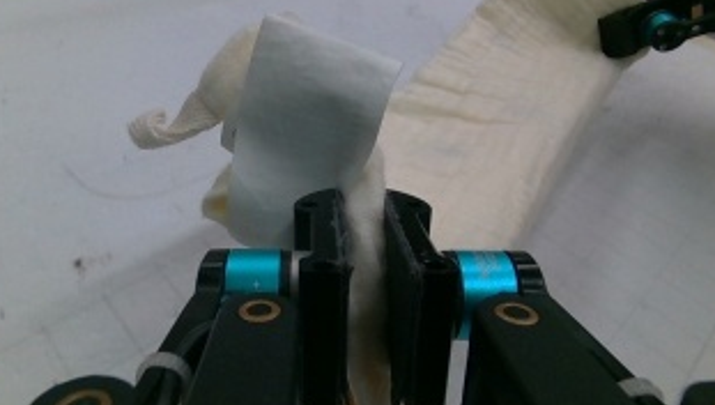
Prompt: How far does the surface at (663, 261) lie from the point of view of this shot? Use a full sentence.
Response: From where the picture was taken, the surface at (663, 261) is about 22.4 cm away.

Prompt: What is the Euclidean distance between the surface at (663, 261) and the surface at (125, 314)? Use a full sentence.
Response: The distance separating the surface at (663, 261) and the surface at (125, 314) is roughly 21.6 cm.

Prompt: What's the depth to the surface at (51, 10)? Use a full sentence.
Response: The distance from the camera to the surface at (51, 10) is 29.0 cm.

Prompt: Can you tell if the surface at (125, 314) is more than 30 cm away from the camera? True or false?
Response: false

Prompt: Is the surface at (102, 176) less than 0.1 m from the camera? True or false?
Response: false

